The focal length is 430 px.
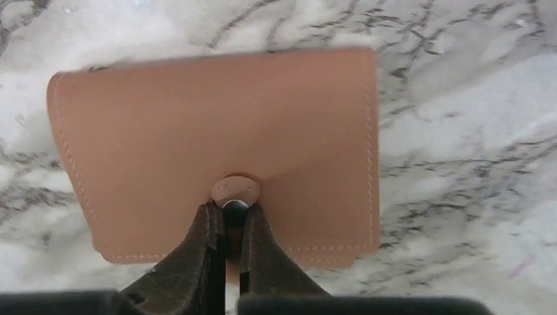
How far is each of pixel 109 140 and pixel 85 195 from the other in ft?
0.083

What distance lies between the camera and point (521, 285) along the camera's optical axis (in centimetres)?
15.9

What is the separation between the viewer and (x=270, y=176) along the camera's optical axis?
0.140 metres

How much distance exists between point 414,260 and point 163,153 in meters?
0.098

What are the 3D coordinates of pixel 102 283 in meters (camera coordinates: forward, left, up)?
(0.185, 0.077, -0.056)

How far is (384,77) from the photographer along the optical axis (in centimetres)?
14.1

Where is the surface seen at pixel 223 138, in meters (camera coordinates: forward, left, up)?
(0.136, 0.018, 0.006)

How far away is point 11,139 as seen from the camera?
166 mm

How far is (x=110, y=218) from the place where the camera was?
151 mm

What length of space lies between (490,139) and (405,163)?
0.090ft

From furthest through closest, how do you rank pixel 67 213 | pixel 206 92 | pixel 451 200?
pixel 67 213 → pixel 451 200 → pixel 206 92

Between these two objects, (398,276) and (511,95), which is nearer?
(511,95)

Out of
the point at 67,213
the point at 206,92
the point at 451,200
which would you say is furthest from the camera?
the point at 67,213

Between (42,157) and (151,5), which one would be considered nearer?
(151,5)

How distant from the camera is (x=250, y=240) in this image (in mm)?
107

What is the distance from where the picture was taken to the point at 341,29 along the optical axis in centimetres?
13.8

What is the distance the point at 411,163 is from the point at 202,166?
7.1 cm

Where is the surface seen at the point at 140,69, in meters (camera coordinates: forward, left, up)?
(0.144, 0.047, 0.030)

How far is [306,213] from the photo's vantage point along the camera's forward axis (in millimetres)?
146

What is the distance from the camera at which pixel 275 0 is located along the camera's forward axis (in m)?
0.138

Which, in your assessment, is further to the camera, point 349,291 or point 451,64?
point 349,291

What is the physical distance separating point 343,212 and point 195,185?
0.165 ft

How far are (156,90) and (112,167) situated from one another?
0.031 m
